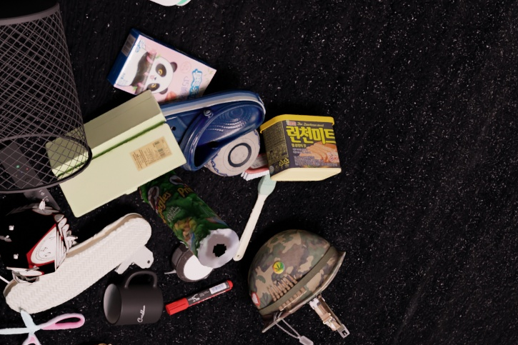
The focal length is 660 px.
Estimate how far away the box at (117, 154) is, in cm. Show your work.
Opposite edges: (58, 185), (169, 127)
True size across the view ≈ 18.6 cm
Apparent size = sqrt((169 - 58)^2 + (185 - 127)^2) = 125 px
Distance = focal length * true size / apparent size = 660 * 18.6 / 125 = 98.2 cm
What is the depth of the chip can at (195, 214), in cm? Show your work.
Opposite edges: (154, 179), (230, 260)
True size across the view ≈ 18.1 cm
Apparent size = sqrt((230 - 154)^2 + (260 - 179)^2) = 111 px
Distance = focal length * true size / apparent size = 660 * 18.1 / 111 = 107.6 cm
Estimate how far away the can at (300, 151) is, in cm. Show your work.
Opposite edges: (264, 147), (337, 147)
True size across the view ≈ 13.0 cm
Apparent size = 337 - 264 = 73 px
Distance = focal length * true size / apparent size = 660 * 13.0 / 73 = 117.5 cm
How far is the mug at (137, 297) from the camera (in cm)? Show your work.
Opposite edges: (102, 300), (163, 300)
True size across the view ≈ 11.2 cm
Apparent size = 163 - 102 = 61 px
Distance = focal length * true size / apparent size = 660 * 11.2 / 61 = 121.2 cm
